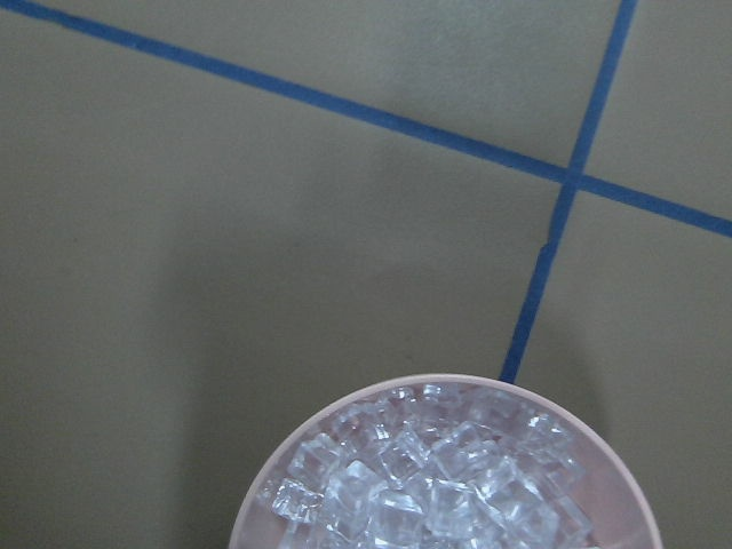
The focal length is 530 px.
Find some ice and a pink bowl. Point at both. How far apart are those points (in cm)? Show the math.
Ice: pixel (295, 502), depth ≈ 28.6 cm
Pink bowl: pixel (609, 494), depth ≈ 26.0 cm
Difference across the image ≈ 15.8 cm
Depth difference = 28.6 − 26.0 = 2.6 cm
Distance = √(difference across the image² + depth difference²) = √(15.8² + 2.6²) = 16.0 cm
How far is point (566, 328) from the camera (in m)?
0.33
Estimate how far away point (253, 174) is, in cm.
33.6
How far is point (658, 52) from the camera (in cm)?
33.0
